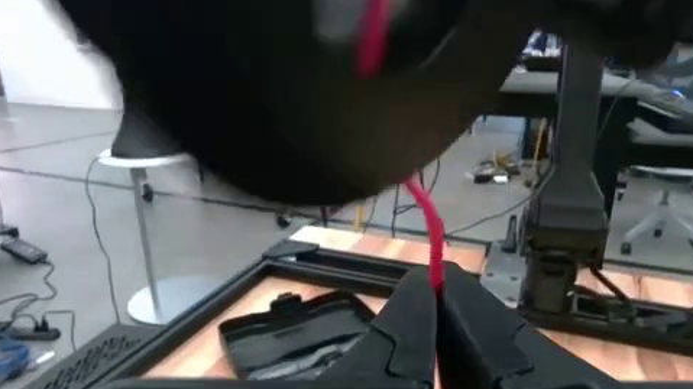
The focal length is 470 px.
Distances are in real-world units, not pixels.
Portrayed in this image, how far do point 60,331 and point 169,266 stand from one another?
1.886 feet

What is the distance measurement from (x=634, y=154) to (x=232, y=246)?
2102 mm

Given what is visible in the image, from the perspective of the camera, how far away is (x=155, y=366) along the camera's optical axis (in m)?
0.47

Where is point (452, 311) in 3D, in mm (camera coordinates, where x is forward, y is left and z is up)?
(79, -18, -20)

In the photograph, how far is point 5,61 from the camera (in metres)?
5.10

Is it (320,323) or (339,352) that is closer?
(339,352)

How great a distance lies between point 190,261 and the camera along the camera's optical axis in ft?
7.81

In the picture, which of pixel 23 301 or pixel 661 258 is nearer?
pixel 23 301

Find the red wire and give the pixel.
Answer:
(433, 272)

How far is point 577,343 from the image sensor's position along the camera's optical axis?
481 mm

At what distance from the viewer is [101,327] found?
6.061 ft

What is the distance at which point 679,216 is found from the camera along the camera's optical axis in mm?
2504

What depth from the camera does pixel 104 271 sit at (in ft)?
7.52

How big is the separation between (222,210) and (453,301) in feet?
10.19

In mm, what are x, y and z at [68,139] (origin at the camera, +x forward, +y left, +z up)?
(4411, 2450, 486)

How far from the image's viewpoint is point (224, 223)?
9.389ft

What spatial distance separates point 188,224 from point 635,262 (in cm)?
245.3

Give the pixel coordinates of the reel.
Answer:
(319,57)

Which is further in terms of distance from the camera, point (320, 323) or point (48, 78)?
point (48, 78)
